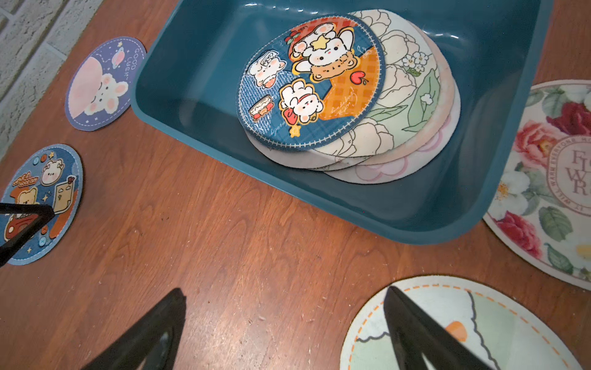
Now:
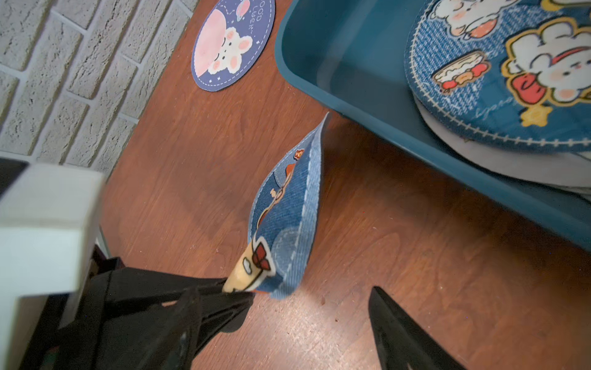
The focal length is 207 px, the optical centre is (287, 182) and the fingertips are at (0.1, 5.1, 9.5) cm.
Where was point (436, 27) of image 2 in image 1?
[250, 80]
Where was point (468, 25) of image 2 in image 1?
[263, 80]
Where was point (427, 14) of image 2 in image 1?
[246, 72]
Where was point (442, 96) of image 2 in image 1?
[254, 123]
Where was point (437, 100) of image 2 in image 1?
[251, 126]
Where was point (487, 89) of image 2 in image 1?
[273, 117]
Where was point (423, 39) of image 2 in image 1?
[244, 88]
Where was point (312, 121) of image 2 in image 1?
[182, 149]
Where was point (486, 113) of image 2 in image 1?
[275, 132]
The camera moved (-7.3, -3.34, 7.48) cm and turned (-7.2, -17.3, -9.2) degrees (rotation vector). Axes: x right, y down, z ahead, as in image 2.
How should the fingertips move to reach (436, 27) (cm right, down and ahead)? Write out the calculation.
Match in image 1: (250, 80)
Lens distortion: small
Without the rotation = (250, 80) rotated by (7.2, 17.3, 9.2) degrees = (333, 45)
Disparity in x = 333 - 436 = -103 px
Pixels from centre = 333 - 287 = 46 px
Depth = (focal length * move right - pixels from centre * move ahead) / disparity = (207 * (-7.3) - 46 * 7.48) / (-103) = (-1511.1 - 344.08) / (-103) = -1855.18 / (-103) = 18.0 cm
Right of the camera: about 13.0 cm
Down from the camera: about -12.6 cm
Offset = (right, down, depth) - fingertips = (13.0, -12.6, 18.0) - (0.1, 5.1, 9.5) = (12.9, -17.7, 8.5) cm
Between the fingers? no
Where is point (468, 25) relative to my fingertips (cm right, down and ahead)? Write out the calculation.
Match in image 1: (263, 80)
Lens distortion: small
Without the rotation = (263, 80) rotated by (7.2, 17.3, 9.2) degrees = (347, 45)
Disparity in x = 347 - 468 = -121 px
Pixels from centre = 347 - 287 = 60 px
Depth = (focal length * move right - pixels from centre * move ahead) / disparity = (207 * (-7.3) - 60 * 7.48) / (-121) = (-1511.1 - 448.8) / (-121) = -1959.9 / (-121) = 16.2 cm
Right of the camera: about 14.2 cm
Down from the camera: about -11.5 cm
Offset = (right, down, depth) - fingertips = (14.2, -11.5, 16.2) - (0.1, 5.1, 9.5) = (14.1, -16.6, 6.7) cm
Between the fingers? no
